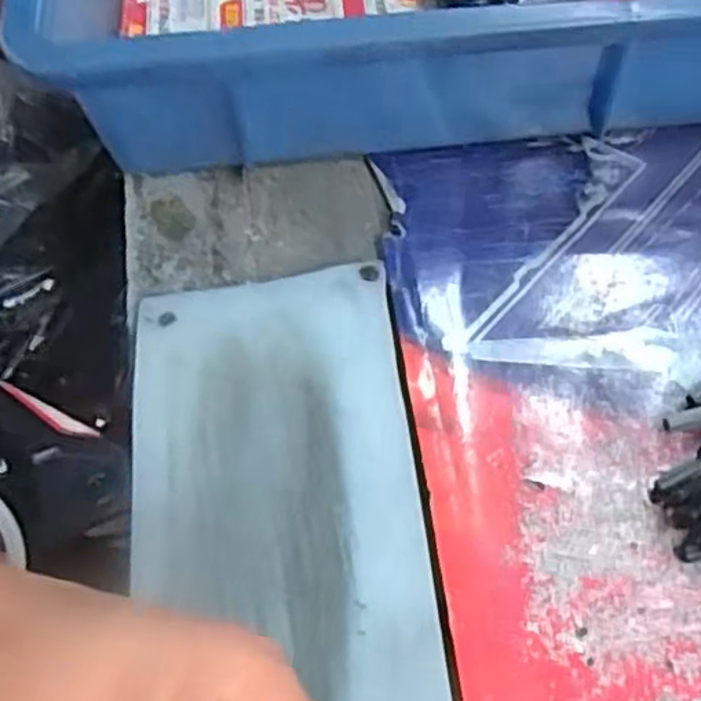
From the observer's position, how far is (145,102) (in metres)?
0.317

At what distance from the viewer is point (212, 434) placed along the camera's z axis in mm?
310

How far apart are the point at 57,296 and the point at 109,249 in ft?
0.132

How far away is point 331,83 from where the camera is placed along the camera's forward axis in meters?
0.320

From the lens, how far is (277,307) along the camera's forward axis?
1.093 ft

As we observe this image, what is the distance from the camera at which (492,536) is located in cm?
28.9

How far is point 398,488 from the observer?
29.7 cm

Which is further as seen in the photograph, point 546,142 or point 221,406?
point 546,142

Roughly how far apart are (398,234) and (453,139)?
0.053m

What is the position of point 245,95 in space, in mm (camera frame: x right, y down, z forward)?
(-37, -94, 320)

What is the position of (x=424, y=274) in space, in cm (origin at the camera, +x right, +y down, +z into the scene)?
(3.1, -3.1, 34.3)

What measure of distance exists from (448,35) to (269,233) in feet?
0.358

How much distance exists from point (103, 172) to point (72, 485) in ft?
1.000

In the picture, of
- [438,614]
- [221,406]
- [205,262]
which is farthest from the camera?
[205,262]

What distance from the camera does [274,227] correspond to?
358mm

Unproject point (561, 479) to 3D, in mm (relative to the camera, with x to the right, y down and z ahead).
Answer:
(75, 45, 297)

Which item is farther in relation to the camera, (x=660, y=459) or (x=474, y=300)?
(x=474, y=300)

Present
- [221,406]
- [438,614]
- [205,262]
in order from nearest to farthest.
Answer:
[438,614] < [221,406] < [205,262]

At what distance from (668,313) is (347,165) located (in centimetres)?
15.0

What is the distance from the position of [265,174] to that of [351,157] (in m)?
0.037

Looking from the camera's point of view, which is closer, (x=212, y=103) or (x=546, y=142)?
(x=212, y=103)

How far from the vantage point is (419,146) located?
1.207 ft

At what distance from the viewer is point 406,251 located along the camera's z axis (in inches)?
13.65
